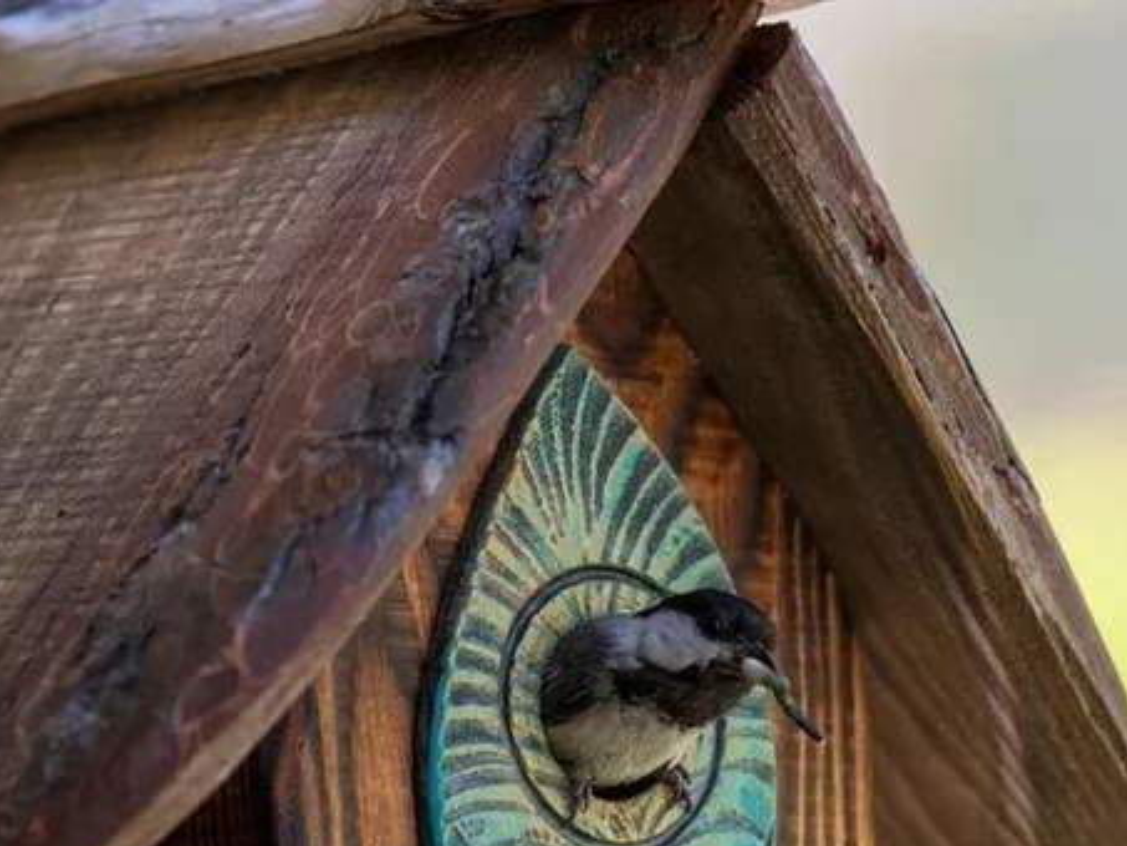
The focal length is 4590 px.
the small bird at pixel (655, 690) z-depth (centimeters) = 75.3
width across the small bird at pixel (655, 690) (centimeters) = 4.2
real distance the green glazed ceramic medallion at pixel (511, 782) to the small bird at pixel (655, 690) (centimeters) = 2.9
